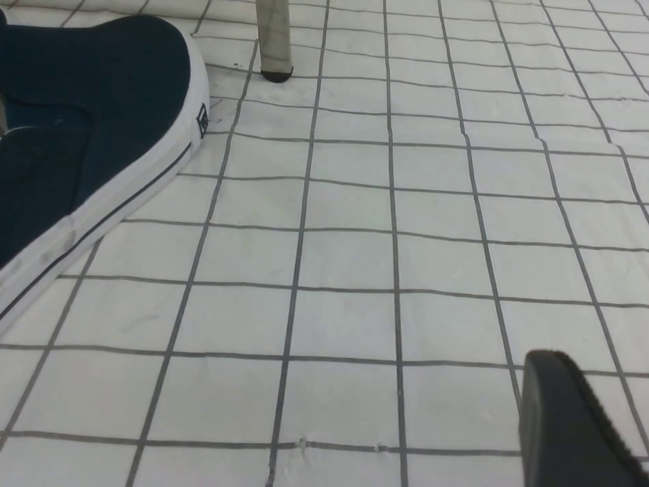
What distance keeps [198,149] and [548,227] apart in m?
0.238

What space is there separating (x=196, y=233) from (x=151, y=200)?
1.72 inches

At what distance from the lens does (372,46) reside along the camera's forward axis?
1.821 feet

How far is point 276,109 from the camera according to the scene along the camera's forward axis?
1.541ft

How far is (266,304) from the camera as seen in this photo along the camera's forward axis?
0.322 metres

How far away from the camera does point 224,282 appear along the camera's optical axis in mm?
334

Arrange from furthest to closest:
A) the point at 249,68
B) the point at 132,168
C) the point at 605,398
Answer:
the point at 249,68 → the point at 132,168 → the point at 605,398

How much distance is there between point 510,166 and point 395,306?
0.516ft

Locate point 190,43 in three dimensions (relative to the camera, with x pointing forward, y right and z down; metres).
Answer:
(0.451, -0.095, -0.143)

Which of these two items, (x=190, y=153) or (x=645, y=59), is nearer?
(x=190, y=153)

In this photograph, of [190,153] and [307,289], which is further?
[190,153]

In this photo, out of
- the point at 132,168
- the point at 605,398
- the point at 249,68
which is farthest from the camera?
the point at 249,68

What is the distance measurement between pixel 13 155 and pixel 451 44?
1.242ft

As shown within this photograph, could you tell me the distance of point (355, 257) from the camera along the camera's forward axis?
349 millimetres

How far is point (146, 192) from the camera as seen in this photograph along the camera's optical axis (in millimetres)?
382

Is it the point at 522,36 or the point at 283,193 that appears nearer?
the point at 283,193

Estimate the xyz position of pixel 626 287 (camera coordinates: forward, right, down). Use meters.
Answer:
(0.330, 0.168, 0.025)

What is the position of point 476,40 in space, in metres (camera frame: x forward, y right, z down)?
(0.566, 0.141, -0.189)

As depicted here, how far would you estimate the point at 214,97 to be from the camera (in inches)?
18.95

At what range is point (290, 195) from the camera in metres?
0.391

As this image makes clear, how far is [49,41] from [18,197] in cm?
15.7

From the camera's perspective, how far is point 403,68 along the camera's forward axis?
20.61 inches

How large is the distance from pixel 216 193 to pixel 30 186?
0.102 meters
